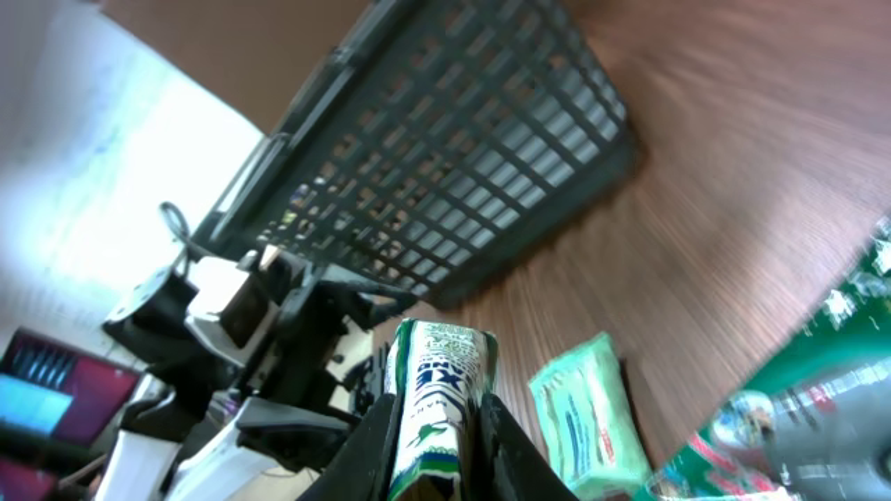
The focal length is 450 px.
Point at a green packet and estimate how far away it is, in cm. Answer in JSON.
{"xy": [595, 451], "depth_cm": 28.7}
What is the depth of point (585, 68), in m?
0.39
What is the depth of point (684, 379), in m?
0.31
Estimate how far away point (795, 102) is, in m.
0.36
